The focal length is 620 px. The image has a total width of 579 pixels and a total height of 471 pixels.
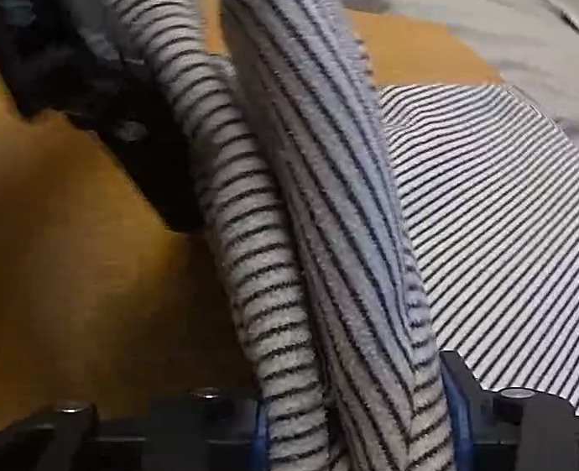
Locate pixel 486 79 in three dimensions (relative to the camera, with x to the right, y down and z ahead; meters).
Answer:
(0.151, -0.122, 0.458)

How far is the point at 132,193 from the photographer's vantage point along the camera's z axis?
0.726ft

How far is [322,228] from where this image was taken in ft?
0.37

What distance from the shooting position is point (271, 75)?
0.12 m

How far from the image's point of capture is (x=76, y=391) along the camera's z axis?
160mm

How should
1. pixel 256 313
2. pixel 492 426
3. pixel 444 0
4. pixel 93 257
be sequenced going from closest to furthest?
pixel 492 426 → pixel 256 313 → pixel 93 257 → pixel 444 0

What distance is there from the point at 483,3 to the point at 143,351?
919 mm

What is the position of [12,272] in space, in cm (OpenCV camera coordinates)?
(-8.5, 1.2, 17.8)

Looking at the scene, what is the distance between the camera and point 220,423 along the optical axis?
0.10 metres

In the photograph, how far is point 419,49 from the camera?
443mm

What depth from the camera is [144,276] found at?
19.8 cm

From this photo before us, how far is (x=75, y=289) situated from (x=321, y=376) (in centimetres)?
9.9

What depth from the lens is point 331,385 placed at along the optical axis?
4.49 inches

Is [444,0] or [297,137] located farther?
[444,0]

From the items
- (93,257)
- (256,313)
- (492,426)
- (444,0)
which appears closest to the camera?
(492,426)

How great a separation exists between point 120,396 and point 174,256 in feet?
0.19

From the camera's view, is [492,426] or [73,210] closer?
[492,426]

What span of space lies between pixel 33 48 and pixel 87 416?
0.201 ft

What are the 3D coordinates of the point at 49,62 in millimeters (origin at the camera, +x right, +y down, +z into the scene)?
(-42, -29, 100)

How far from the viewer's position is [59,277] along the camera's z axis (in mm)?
184

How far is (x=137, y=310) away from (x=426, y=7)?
772mm

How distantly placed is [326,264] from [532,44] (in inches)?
34.76

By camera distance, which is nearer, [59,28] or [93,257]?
[59,28]
